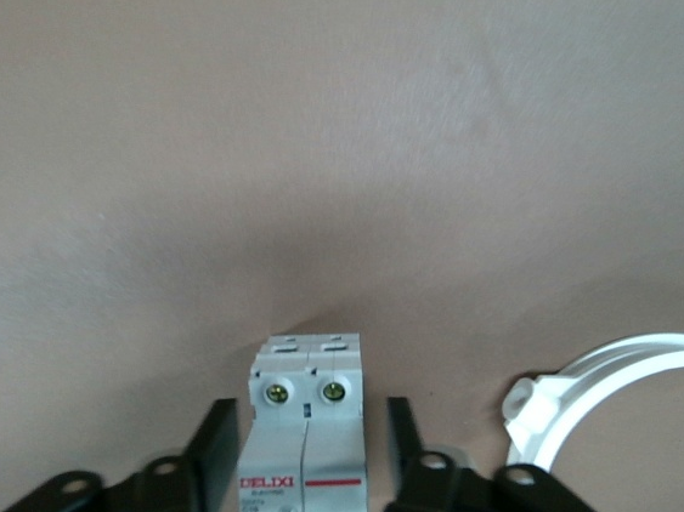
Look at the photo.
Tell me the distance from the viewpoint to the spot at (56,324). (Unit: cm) 19.2 centimeters.
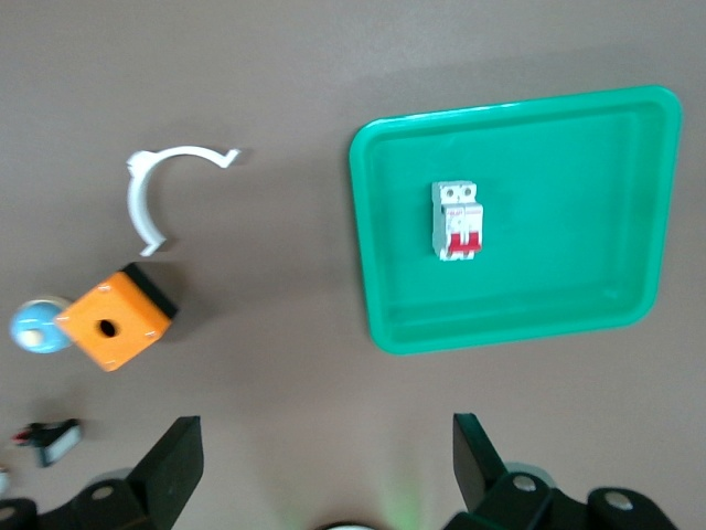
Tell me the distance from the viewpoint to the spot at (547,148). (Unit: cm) 45.1 centimeters.
